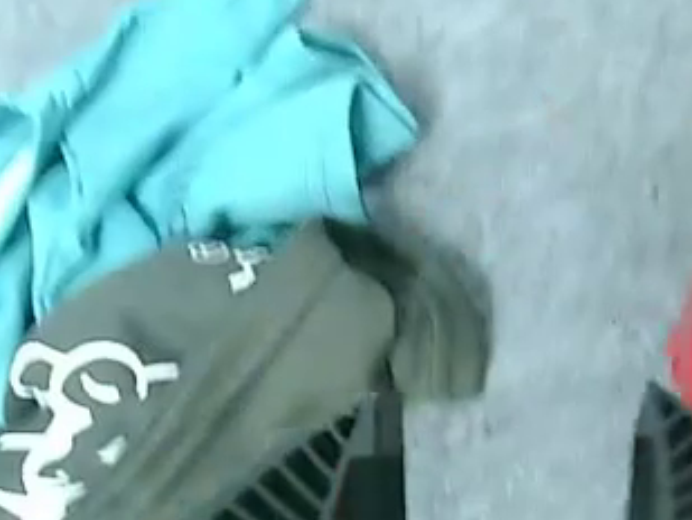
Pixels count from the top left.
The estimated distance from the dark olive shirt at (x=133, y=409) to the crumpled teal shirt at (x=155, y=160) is 4.2 in.
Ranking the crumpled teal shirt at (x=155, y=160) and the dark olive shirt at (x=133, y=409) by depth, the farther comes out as the crumpled teal shirt.
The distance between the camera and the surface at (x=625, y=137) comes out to 13.9 in.
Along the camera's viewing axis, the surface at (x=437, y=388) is 13.1 in out.
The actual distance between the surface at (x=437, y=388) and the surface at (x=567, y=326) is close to 2.0 in.
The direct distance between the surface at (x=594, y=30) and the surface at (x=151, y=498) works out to 8.9 in.
